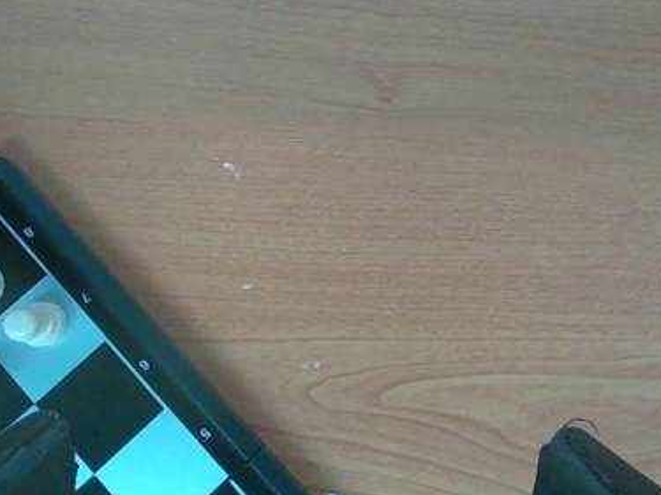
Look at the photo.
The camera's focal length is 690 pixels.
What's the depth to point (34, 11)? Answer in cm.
Its depth is about 27.2 cm.
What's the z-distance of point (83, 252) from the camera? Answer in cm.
Close to 24.5 cm.
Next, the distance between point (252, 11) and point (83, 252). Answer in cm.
11.9 cm
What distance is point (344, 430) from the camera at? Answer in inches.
Estimated at 10.2 in.
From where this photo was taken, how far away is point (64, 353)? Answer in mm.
Close to 238 mm.
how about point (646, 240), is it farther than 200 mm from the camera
Yes.
